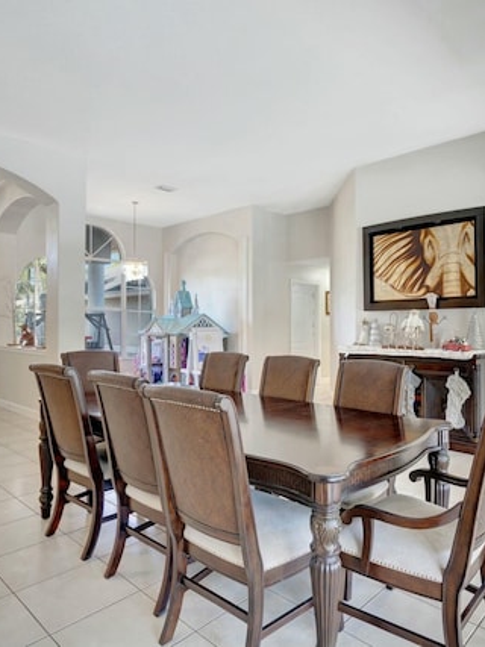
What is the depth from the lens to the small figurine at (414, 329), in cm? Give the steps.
Edge pixels: (411, 310), (419, 348)
Actual size across the view ≈ 38.1 cm
Size in the image = √((419 - 411)² + (348 - 310)²) = 39 px
Focal length ≈ 470 px
Depth = focal length × actual size / size in the image = 470 × 38.1 / 39 = 459.2 cm
